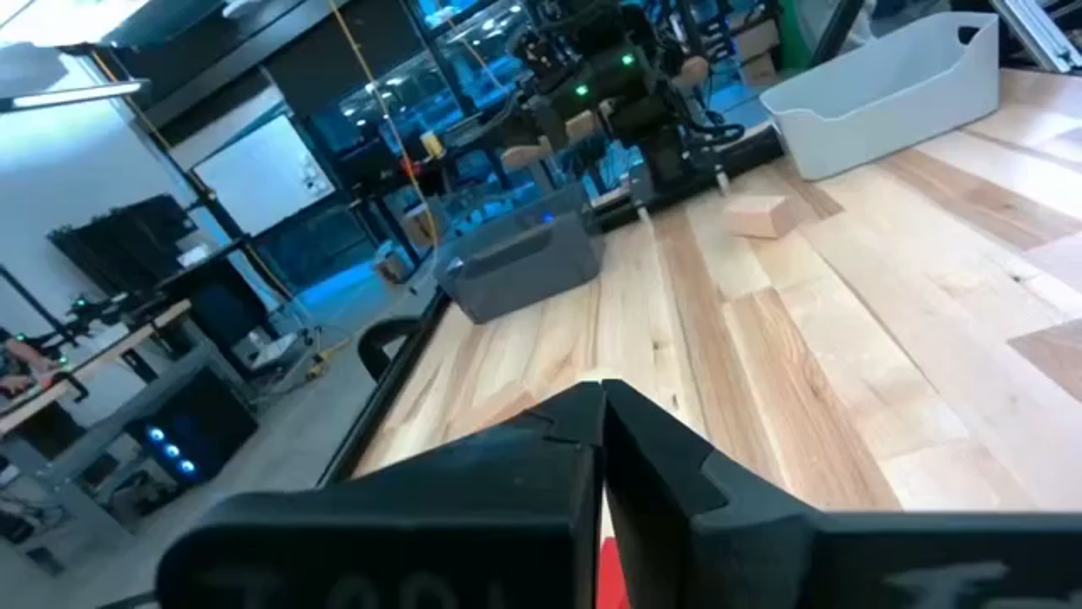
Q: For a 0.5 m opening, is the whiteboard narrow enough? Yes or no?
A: no
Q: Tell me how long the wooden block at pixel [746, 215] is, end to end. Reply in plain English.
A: It measures roughly 0.067 m.
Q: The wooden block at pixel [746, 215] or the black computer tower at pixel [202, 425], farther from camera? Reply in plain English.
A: The black computer tower, I'd say.
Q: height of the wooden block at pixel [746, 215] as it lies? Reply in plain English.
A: Its top is 0.028 m up.
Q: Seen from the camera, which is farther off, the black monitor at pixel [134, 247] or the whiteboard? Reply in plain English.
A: The whiteboard.
